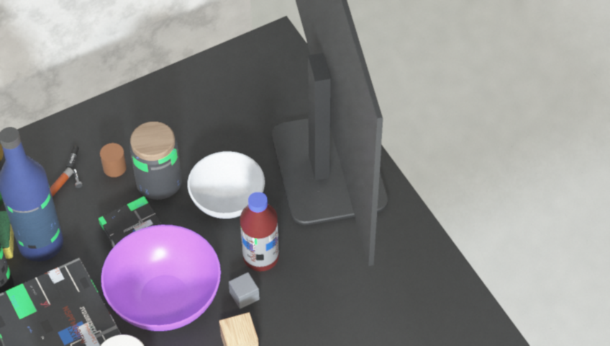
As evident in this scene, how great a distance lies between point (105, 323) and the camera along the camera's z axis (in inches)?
86.59

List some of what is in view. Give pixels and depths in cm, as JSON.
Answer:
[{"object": "bowl", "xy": [161, 277], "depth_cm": 230.7}, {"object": "monitor", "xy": [349, 122], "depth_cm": 209.2}]

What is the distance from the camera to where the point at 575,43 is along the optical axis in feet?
11.976

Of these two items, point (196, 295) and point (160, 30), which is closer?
point (196, 295)

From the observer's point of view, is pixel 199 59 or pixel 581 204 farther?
pixel 581 204

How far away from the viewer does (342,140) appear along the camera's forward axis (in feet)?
7.214

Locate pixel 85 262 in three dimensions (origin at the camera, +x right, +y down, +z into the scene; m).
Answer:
(-0.367, 0.150, 2.330)

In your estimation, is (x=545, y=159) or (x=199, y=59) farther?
(x=545, y=159)

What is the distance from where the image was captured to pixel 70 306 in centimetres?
221.7

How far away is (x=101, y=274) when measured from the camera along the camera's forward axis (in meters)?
2.237

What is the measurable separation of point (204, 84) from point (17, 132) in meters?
0.516

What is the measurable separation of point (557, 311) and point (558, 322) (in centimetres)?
2.8

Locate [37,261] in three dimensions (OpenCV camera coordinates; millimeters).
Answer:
(-449, 148, 2332)

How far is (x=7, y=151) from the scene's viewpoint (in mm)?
2120

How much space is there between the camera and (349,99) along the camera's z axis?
2.054 m

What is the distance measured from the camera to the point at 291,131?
2.475 meters

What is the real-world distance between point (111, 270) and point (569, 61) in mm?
1737

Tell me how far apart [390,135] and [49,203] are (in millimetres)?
1392
